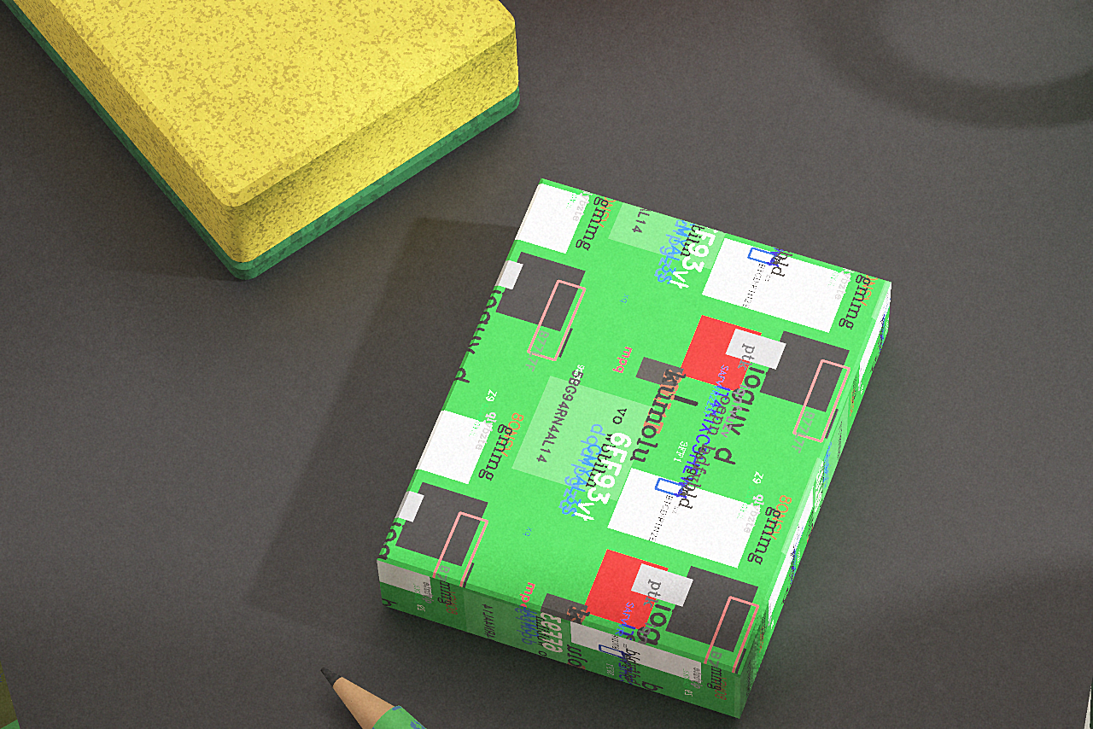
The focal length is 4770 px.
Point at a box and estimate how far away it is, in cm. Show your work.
Location: (636, 446)
Endpoints: (551, 658), (714, 230)
Apparent span = √((714 - 551)² + (658 - 230)²) = 458 px
Real span ≈ 9.5 cm
Distance = focal length · real span / apparent span = 4770 · 9.5 / 458 = 98.9 cm
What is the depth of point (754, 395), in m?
0.942
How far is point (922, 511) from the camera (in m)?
0.952
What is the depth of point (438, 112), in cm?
98.0
